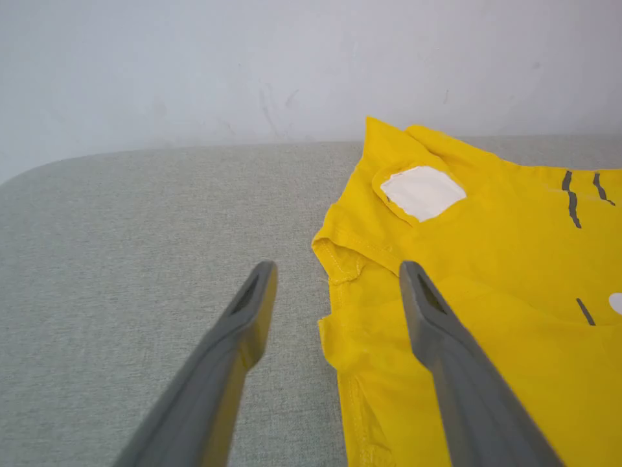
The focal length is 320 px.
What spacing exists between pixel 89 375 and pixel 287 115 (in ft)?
1.245

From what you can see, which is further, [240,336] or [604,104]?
[604,104]

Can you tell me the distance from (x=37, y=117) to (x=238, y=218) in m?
0.394

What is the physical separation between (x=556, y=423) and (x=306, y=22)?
431 mm

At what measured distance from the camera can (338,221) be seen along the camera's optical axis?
0.236m

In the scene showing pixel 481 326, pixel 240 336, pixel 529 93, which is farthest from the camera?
pixel 529 93

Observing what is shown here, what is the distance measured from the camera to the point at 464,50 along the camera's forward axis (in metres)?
0.395

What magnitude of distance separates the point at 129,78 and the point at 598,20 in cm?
61.7

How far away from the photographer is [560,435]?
0.135 m

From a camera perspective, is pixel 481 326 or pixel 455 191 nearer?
pixel 481 326

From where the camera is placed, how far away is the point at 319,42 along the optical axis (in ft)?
1.279

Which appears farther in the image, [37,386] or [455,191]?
[455,191]

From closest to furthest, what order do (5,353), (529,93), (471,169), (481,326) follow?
1. (481,326)
2. (5,353)
3. (471,169)
4. (529,93)

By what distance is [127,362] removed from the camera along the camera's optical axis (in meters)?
0.195

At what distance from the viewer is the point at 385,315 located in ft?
0.619

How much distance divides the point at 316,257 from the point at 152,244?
0.413 ft

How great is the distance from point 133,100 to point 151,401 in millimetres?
404

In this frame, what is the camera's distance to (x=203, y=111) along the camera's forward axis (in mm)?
458

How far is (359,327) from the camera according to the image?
182 millimetres

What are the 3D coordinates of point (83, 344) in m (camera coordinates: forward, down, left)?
(0.206, 0.066, 0.135)

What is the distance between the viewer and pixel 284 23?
0.375 meters

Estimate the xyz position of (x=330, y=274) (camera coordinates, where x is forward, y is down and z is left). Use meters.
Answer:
(0.217, 0.028, -0.013)

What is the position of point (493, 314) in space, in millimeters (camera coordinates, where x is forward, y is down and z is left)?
(178, 48, -107)
